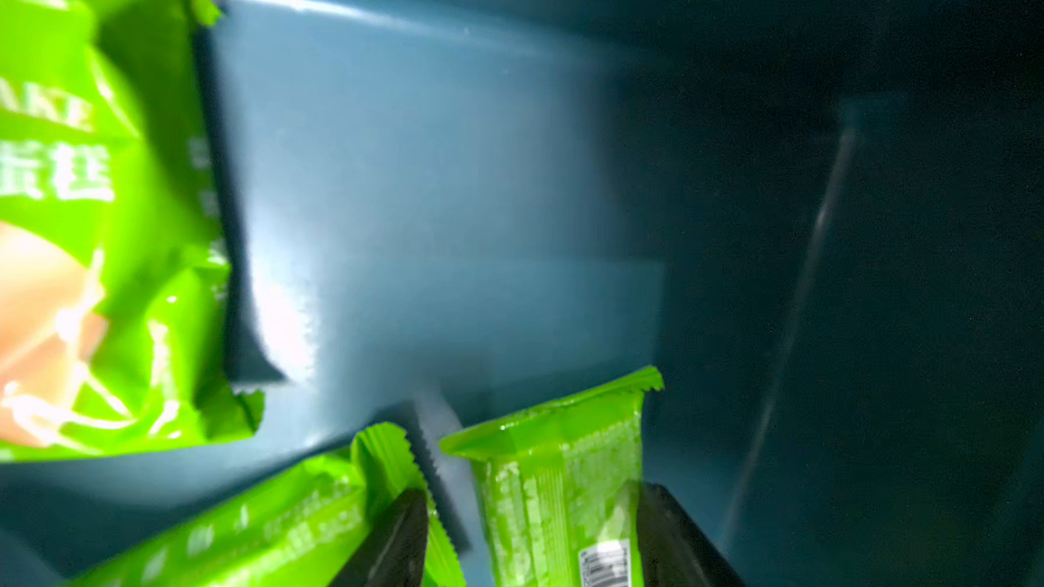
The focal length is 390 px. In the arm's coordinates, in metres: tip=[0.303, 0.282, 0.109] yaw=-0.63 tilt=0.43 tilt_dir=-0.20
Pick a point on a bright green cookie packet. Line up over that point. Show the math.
Bright green cookie packet: pixel (227, 577)
Spot straight below the gripper: (531, 512)
Offset right in the picture ~ -0.061 m
Offset up in the picture ~ 0.004 m
Picture right, in the arm's axes = (cos(yaw), sin(yaw)) = (cos(-0.63), sin(-0.63)) = (0.808, -0.589)
Picture up, in the arm's axes = (-sin(yaw), cos(yaw)) = (0.589, 0.808)
Move = offset right * picture right + offset up * picture up = -0.061 * (0.808, -0.589) + 0.004 * (0.589, 0.808) = (-0.047, 0.039) m
New position = tip + move = (0.303, 0.282) + (-0.047, 0.039) = (0.256, 0.321) m
Distance to move = sqrt((-0.047)**2 + 0.039**2) = 0.061 m
Already lined up (within 0.02 m)? 0.061 >= 0.02, so no
